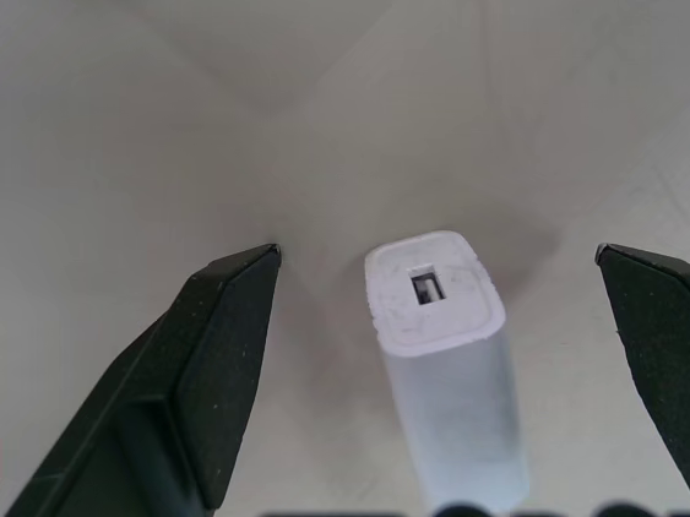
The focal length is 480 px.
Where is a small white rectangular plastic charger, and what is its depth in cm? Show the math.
Location: (439, 350)
Endpoints: (393, 393), (510, 360)
Size in the image = sqrt((510 - 393)**2 + (393 - 360)**2) = 122 px
True size ~ 2.2 cm
Depth = focal length * true size / size in the image = 480 * 2.2 / 122 = 8.7 cm
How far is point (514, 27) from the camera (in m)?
0.092
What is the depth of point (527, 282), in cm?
11.5
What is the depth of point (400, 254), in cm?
10.4
